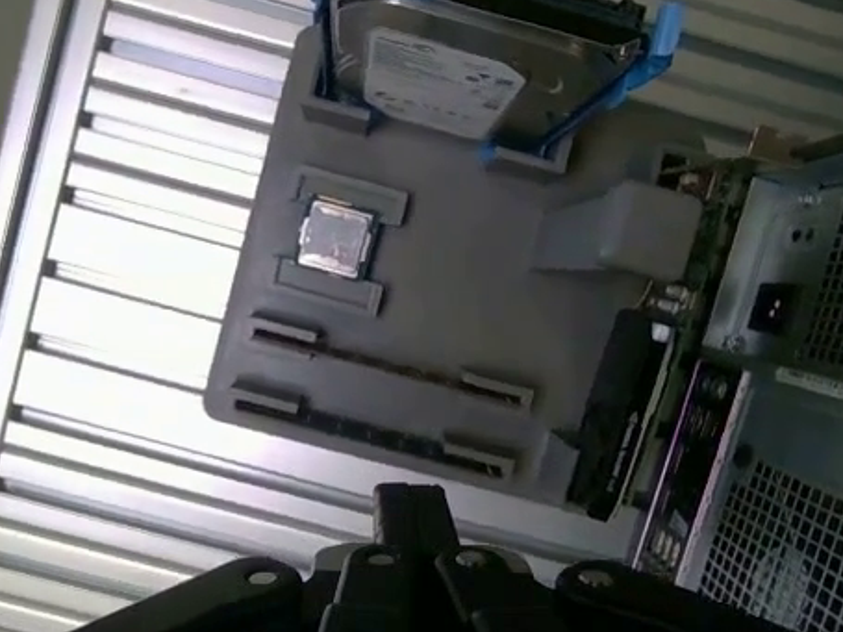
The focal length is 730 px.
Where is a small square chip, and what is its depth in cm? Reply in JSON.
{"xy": [338, 230], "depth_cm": 35.7}
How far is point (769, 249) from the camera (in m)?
0.361
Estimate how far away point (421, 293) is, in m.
0.371
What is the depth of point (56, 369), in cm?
38.0
